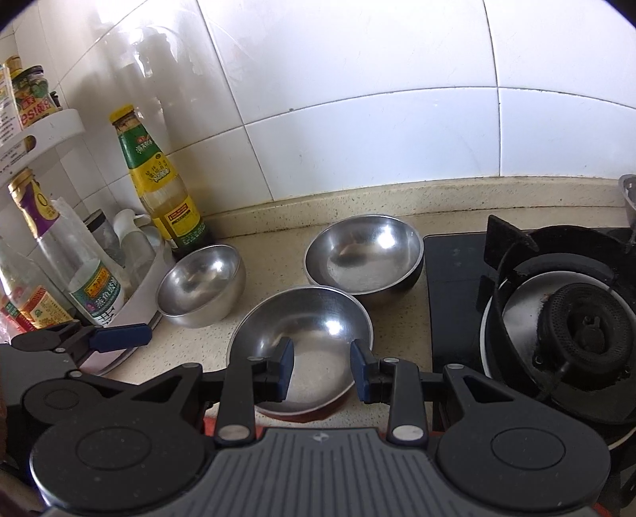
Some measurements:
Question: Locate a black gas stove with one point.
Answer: (557, 326)

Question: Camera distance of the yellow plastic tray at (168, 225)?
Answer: not in frame

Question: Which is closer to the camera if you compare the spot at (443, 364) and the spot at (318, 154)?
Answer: the spot at (443, 364)

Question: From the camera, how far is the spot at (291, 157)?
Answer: 38.2cm

